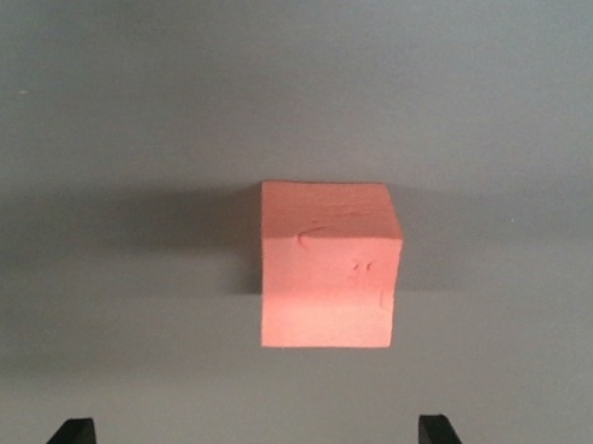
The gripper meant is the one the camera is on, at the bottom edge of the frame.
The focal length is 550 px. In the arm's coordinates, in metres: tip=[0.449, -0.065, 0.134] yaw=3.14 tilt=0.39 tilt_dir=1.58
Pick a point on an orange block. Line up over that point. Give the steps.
Orange block: at (327, 265)
Going straight down, the gripper lands at: (266, 265)
Error right in the image ≈ 0.027 m
Error up in the image ≈ -0.001 m
Image right, in the arm's axes = (cos(yaw), sin(yaw)) = (cos(3.14), sin(3.14)) = (-1.000, 0.002)
Image up, in the arm's axes = (-sin(yaw), cos(yaw)) = (-0.002, -1.000)
Move = error right · image right + error up · image up = 0.027 · (-1.000, 0.002) + (-0.001) · (-0.002, -1.000) = (-0.027, 0.001) m
Target = tip + move = (0.449, -0.065) + (-0.027, 0.001) = (0.422, -0.064) m
Length of the move = √((-0.027)² + 0.001²) = 0.027 m
Lined up already (within 0.02 m)? 0.027 ≥ 0.02, so no
